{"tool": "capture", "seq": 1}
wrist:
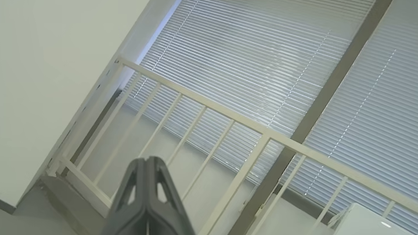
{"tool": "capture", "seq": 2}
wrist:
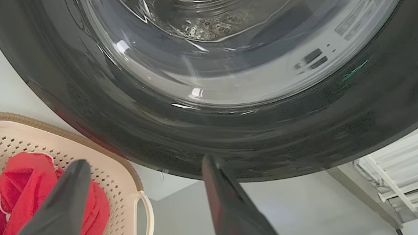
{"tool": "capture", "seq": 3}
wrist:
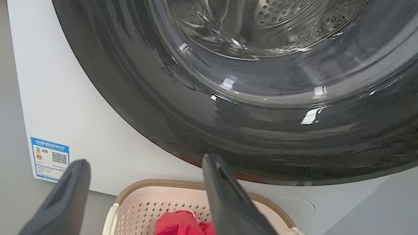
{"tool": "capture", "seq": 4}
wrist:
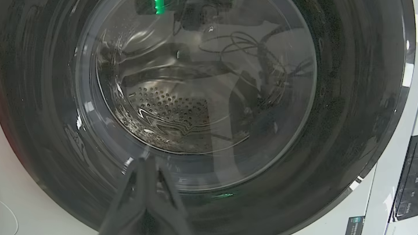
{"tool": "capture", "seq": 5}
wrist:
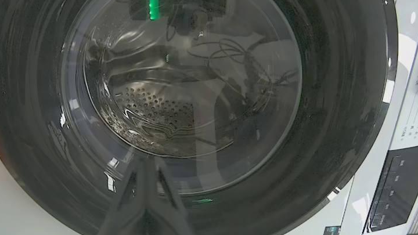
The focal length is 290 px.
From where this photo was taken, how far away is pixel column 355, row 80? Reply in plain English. Around 13.1 in.
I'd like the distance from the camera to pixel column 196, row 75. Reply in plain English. About 14.4 in.
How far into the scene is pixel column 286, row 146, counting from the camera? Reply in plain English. The camera is 14.8 in from pixel column 286, row 146.
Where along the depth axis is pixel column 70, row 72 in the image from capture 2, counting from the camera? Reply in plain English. Maybe 11.6 in.
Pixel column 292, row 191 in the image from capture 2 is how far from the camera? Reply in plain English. About 53.6 in from the camera.
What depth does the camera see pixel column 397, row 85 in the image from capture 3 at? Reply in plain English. About 13.8 in.
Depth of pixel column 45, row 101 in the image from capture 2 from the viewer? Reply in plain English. Somewhere near 12.2 in.
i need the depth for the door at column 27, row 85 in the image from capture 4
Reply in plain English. Close to 11.7 in.
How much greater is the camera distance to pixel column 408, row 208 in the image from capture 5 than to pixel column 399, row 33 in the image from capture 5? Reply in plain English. My estimate is 4.8 in.
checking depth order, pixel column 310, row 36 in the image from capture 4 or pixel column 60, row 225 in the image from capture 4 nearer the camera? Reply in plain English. Pixel column 310, row 36 in the image from capture 4 is nearer.
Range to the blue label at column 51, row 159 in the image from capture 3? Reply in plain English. That's 17.7 in.
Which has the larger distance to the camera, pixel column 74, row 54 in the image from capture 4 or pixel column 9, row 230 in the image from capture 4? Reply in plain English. Pixel column 9, row 230 in the image from capture 4.
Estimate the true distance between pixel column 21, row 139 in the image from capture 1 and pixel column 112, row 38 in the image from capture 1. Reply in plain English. They're about 21.0 in apart.
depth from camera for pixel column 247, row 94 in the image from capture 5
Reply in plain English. Estimated at 14.8 in.
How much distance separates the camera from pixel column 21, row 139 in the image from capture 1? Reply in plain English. 39.0 in, roughly.
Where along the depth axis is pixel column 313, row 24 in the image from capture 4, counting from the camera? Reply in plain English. Roughly 12.7 in.
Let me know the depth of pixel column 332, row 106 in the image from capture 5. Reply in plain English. 13.7 in or so.
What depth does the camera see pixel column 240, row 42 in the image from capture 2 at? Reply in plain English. Roughly 15.0 in.
